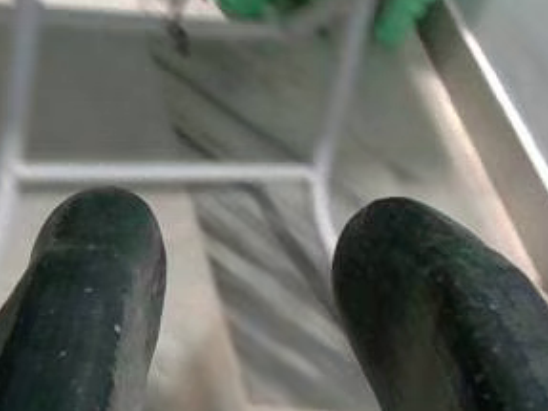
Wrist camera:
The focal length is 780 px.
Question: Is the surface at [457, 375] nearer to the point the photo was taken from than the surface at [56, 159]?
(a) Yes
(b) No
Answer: a

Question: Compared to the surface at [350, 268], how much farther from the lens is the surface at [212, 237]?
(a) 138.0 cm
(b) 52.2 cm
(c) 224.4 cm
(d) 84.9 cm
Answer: d

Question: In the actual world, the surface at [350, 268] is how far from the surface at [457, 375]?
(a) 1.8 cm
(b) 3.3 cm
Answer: b

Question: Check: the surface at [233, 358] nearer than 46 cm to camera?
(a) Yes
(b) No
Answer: b

